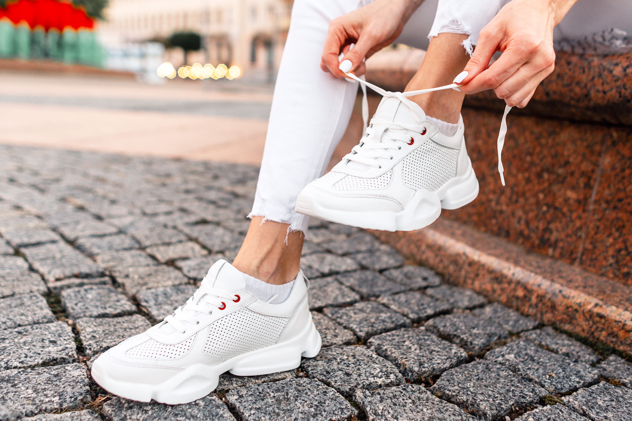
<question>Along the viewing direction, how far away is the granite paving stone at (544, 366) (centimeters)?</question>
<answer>77.7 centimetres.</answer>
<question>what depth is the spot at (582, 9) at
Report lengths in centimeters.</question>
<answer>80.5 centimetres.</answer>
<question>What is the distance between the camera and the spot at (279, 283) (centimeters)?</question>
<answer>73.8 centimetres.</answer>
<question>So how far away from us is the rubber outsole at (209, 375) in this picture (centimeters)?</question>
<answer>68.6 centimetres.</answer>
